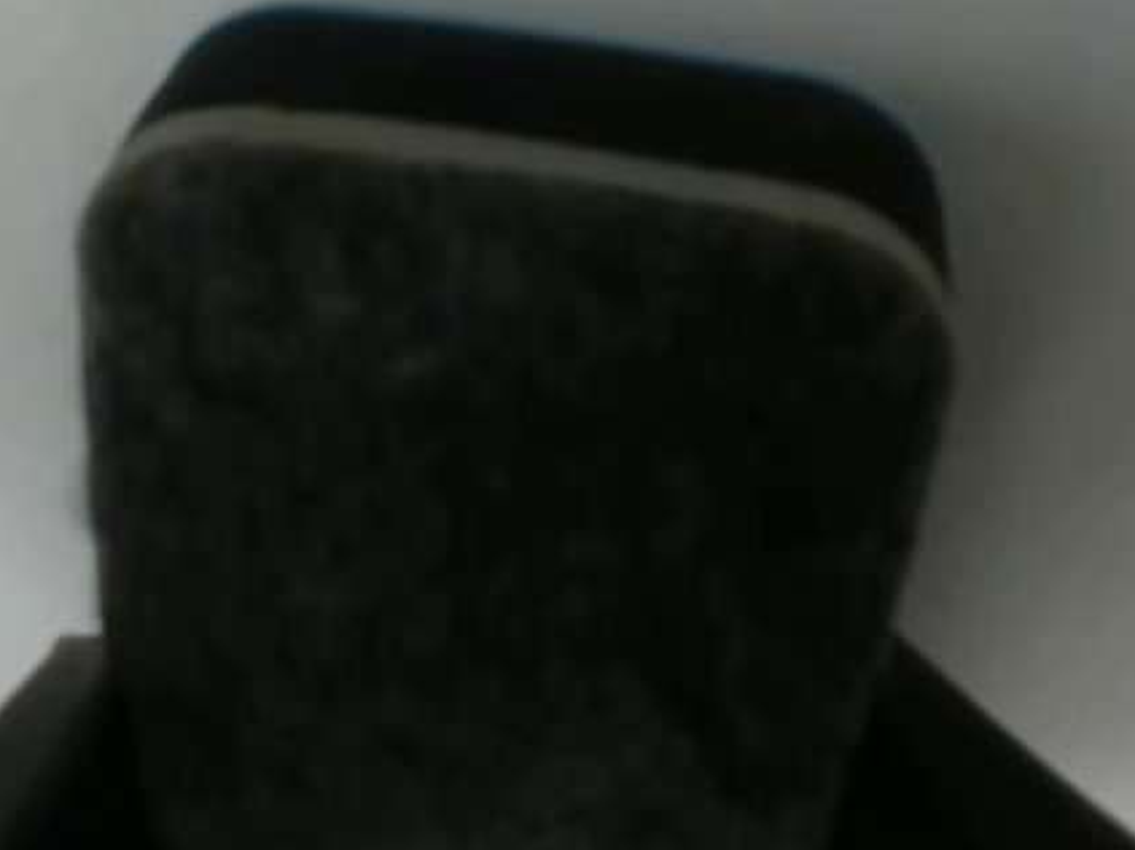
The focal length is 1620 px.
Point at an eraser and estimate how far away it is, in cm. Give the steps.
Pixel: (509, 536)
Edges: (90, 476), (926, 476)
Size in pixels = 926 - 90 = 836 px
Physical size ≈ 4.9 cm
Distance = focal length × physical size / size in pixels = 1620 × 4.9 / 836 = 9.5 cm
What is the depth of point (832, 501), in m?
0.090
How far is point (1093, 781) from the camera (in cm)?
10.4
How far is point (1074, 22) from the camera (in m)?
0.092
